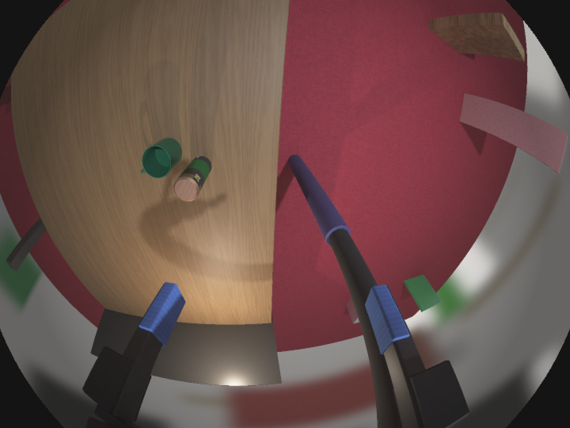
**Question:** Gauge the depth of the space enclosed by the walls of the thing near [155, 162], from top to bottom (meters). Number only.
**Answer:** 0.066

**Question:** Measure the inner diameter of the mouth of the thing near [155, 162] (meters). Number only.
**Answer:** 0.072

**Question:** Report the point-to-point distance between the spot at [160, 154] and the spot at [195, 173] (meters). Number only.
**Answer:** 0.157

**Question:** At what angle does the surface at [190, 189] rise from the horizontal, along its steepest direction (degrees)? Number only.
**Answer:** 0

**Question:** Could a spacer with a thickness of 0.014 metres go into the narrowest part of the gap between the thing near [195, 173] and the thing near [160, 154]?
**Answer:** yes

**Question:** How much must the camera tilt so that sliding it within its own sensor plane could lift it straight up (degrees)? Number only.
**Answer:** 55

